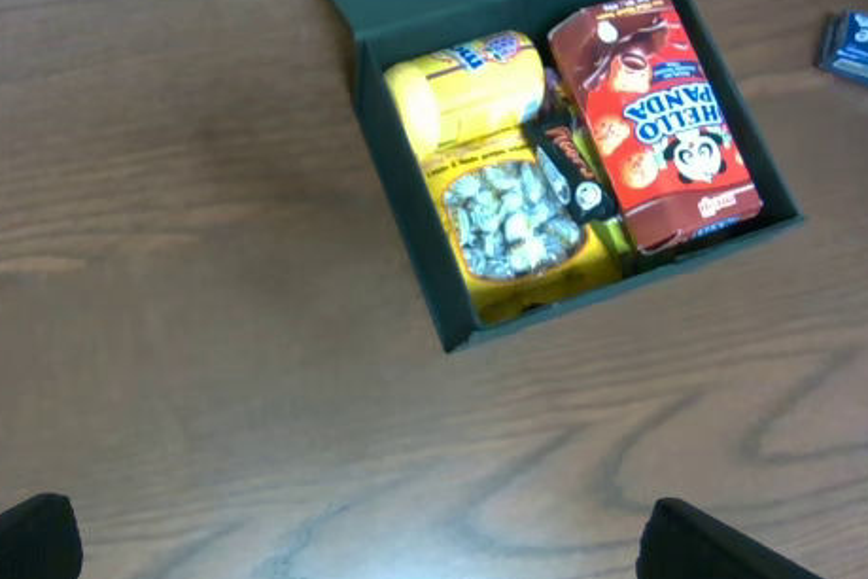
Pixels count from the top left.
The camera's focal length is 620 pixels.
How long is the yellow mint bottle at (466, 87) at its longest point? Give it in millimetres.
89mm
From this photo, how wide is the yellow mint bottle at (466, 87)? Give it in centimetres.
5.3cm
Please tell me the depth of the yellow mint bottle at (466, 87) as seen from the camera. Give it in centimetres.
35.3cm
